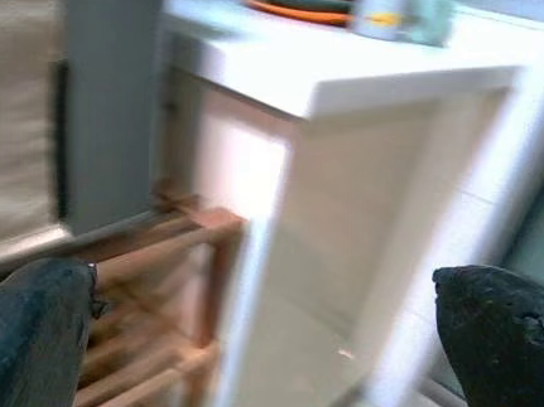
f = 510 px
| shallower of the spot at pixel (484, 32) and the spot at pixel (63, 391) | The spot at pixel (63, 391) |
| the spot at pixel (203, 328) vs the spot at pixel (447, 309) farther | The spot at pixel (203, 328) |
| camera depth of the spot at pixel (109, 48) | 32cm |
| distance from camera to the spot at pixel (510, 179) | 84cm |
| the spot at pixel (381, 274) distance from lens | 81cm |
